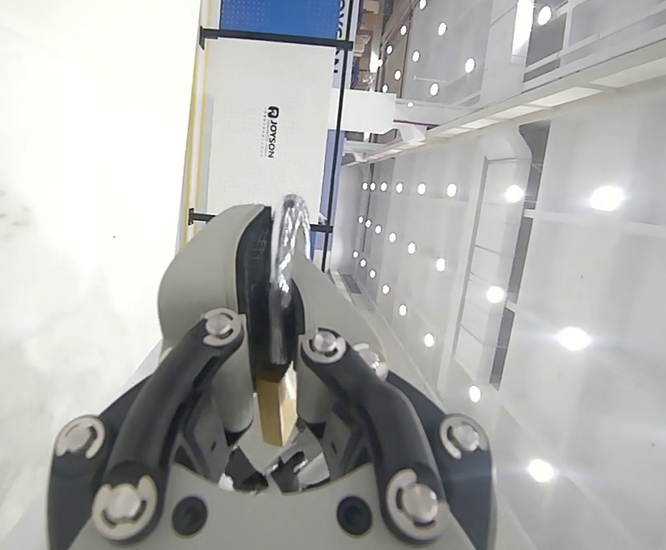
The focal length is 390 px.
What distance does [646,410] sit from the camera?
21.638 ft

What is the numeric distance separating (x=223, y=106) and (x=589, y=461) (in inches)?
323.29

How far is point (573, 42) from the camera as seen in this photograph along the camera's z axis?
808.3 cm

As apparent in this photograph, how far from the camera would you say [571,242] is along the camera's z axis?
824.7 centimetres

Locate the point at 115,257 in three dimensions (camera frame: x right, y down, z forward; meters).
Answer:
(-0.234, -0.017, 0.392)

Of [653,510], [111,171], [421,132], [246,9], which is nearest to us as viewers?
[111,171]

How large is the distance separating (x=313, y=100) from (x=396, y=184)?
10054mm

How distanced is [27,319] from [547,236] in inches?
386.31

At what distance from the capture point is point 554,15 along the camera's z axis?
838.2 cm

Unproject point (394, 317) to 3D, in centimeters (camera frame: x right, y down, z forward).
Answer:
(181.7, 125.1, 1208.1)

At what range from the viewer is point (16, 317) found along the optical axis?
0.784ft

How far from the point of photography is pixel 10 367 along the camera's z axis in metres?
0.243

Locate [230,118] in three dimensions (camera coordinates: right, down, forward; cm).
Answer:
(-81.7, -125.9, 296.7)

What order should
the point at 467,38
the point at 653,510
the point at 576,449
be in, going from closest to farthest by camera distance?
the point at 653,510 < the point at 576,449 < the point at 467,38

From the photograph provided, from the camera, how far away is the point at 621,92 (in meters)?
7.461

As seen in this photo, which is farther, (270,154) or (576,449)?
(576,449)

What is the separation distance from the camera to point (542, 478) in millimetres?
7972

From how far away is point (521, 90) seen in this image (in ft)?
29.935

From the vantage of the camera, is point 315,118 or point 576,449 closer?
point 315,118

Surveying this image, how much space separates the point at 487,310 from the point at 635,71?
18.080 ft

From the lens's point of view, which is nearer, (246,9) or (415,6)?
(246,9)

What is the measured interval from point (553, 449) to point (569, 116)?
6734 mm

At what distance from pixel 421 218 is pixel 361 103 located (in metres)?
3.740
